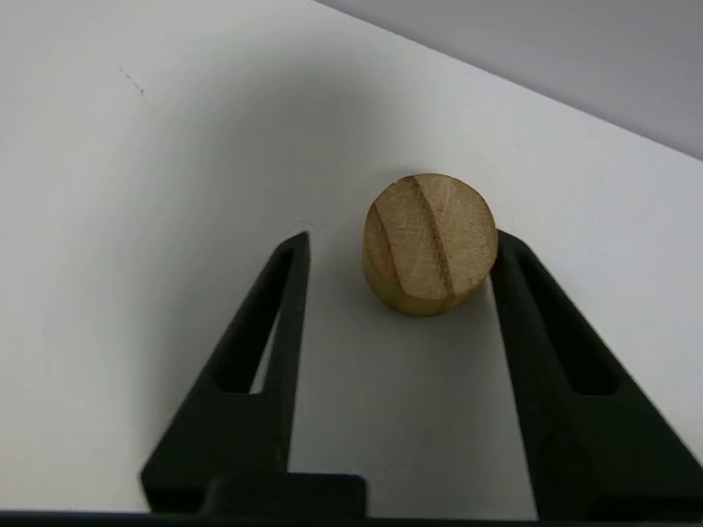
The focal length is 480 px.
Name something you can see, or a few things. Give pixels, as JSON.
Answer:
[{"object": "small light-tan wooden cylinder", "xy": [429, 238]}]

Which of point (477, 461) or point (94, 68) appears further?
point (94, 68)

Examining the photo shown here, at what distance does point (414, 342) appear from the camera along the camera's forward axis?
0.149 meters

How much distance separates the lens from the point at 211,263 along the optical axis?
0.156 m

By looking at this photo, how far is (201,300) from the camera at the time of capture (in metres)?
0.152

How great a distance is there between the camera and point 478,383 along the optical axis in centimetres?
14.5

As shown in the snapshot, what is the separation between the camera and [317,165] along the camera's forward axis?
0.168 meters

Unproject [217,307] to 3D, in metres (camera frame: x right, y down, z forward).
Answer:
(-0.042, 0.014, 0.151)

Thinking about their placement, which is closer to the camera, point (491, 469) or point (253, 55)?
point (491, 469)

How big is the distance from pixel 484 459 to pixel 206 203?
120 mm

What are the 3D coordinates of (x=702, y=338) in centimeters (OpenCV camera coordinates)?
(11.2, 2.4, 15.0)

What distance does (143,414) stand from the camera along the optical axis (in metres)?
0.140

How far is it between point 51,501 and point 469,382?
0.124 meters

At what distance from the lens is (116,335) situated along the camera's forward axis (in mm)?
148

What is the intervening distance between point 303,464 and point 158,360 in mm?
54

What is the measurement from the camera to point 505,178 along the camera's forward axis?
0.167 meters
